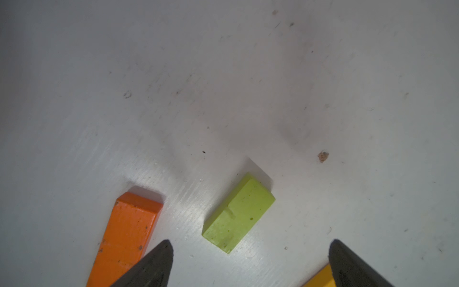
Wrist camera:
TCP-closest the yellow block at (322, 277) or the lime green block at (249, 200) - The lime green block
